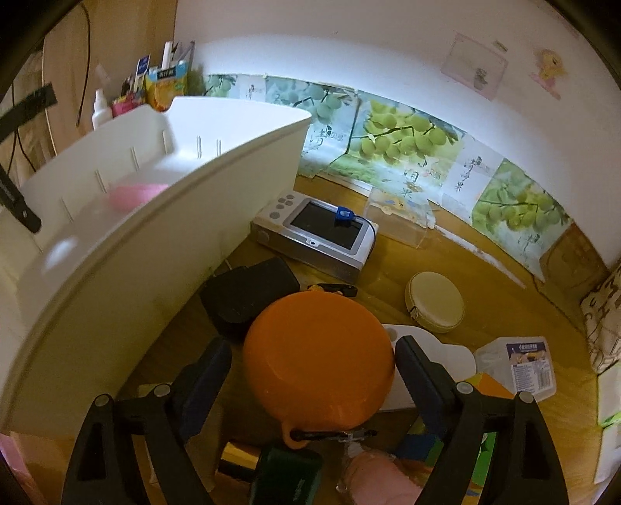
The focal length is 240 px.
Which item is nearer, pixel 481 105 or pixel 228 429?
pixel 228 429

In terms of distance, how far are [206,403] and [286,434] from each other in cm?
3.5

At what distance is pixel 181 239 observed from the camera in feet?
0.364

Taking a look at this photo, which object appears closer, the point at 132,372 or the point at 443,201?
the point at 132,372

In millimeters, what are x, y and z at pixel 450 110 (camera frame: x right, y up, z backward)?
(173, 206, -213)

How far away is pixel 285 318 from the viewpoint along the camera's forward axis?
109 millimetres

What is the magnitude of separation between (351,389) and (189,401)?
0.062 meters

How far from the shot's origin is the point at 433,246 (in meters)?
0.228

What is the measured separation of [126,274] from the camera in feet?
0.271

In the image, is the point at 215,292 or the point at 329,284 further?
the point at 329,284

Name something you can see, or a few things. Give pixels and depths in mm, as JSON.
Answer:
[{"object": "orange bowl", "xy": [318, 361], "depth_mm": 96}, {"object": "black case", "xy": [248, 295], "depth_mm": 136}]

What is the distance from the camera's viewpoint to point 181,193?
9.4 cm

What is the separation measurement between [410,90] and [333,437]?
351mm

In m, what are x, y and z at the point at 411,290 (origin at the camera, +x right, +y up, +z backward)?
(0.074, -0.013, -0.170)

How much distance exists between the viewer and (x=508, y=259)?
0.815ft

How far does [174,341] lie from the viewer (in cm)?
13.1

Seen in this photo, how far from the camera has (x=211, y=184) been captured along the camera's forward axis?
111mm

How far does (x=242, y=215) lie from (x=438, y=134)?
0.271 m
